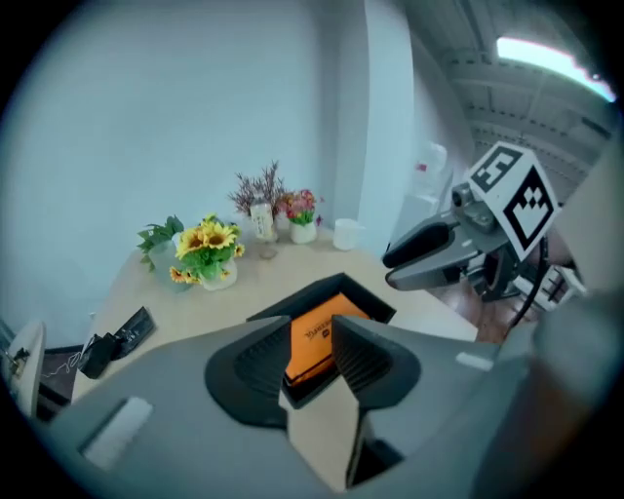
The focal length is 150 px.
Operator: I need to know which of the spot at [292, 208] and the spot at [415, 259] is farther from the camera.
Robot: the spot at [292, 208]
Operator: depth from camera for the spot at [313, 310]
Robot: approximately 229 mm
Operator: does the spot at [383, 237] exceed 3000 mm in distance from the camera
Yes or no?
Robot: no
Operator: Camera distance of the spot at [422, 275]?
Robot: approximately 125 mm
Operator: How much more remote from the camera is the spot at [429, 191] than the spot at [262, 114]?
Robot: approximately 475 mm
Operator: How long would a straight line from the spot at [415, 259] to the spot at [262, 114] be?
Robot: approximately 888 mm
